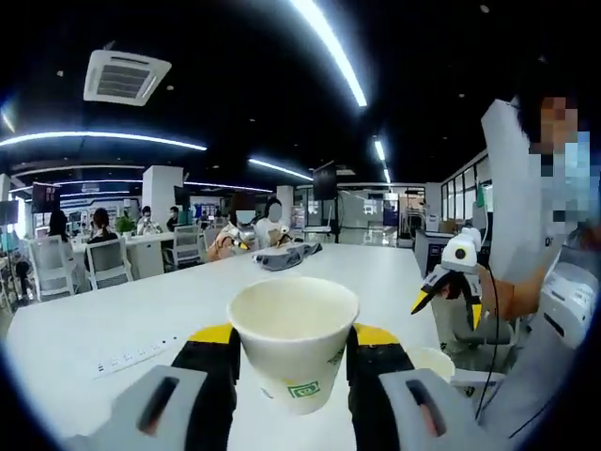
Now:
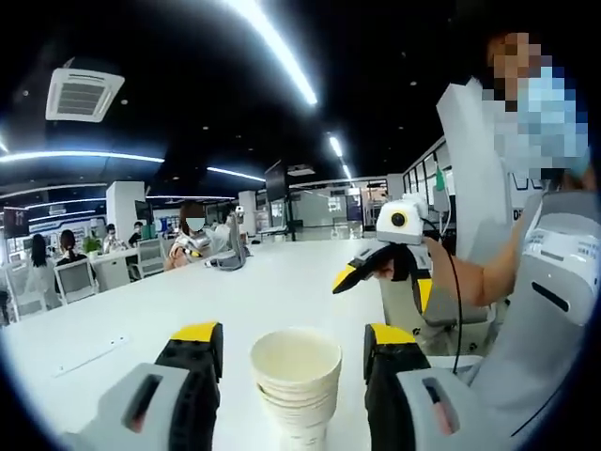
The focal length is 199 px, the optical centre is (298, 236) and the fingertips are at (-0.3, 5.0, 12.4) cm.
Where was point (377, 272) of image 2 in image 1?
[438, 293]
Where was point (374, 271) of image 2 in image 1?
[436, 293]
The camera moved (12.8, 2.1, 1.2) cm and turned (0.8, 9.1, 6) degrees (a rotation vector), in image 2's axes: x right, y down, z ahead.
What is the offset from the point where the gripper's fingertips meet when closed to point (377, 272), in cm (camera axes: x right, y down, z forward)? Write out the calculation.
In image 1: (438, 293)
Lens distortion: too large to triangulate
Estimated depth ~ 32.6 cm
Right of the camera ~ 13.9 cm
Down from the camera ~ 6.2 cm
Offset = (right, down, depth) - fingertips = (13.9, 6.2, 32.6) - (-0.3, 5.0, 12.4) = (14.2, 1.2, 20.2) cm
Between the fingers? no
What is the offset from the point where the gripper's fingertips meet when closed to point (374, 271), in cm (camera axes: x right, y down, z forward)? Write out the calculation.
In image 1: (436, 293)
Lens distortion: too large to triangulate
Estimated depth ~ 31.4 cm
Right of the camera ~ 12.8 cm
Down from the camera ~ 5.8 cm
Offset = (right, down, depth) - fingertips = (12.8, 5.8, 31.4) - (-0.3, 5.0, 12.4) = (13.1, 0.8, 19.0) cm
Between the fingers? no
